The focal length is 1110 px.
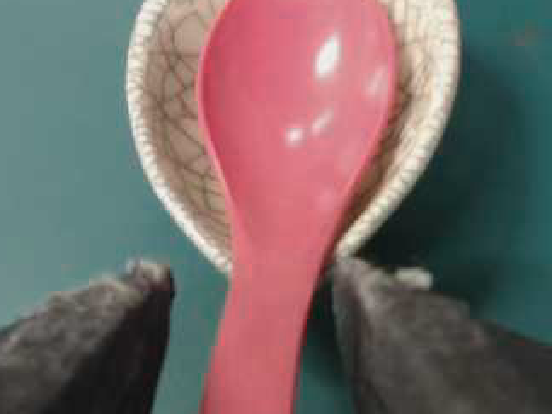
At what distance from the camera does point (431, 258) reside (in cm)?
21.6

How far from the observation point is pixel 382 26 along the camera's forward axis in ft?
0.69

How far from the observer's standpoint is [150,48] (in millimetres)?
217

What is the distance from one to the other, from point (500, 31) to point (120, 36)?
0.282ft

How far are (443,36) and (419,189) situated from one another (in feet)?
0.11

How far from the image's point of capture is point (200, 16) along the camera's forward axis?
22.4 centimetres

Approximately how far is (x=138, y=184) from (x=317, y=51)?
0.05 meters

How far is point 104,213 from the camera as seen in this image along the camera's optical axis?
228 millimetres

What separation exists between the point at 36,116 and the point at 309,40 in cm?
6.6

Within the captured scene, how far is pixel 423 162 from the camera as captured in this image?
0.647 ft

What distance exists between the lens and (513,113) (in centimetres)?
23.5

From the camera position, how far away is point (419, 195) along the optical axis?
0.22 metres

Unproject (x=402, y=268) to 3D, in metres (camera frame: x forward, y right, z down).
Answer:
(0.214, 0.025, 0.012)

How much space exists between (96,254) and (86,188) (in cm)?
1.7

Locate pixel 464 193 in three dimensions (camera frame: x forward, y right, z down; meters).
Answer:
(0.224, 0.038, -0.003)

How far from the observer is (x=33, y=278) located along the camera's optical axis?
0.22 metres

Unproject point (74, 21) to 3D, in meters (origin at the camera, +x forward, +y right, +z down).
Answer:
(0.260, -0.047, -0.043)
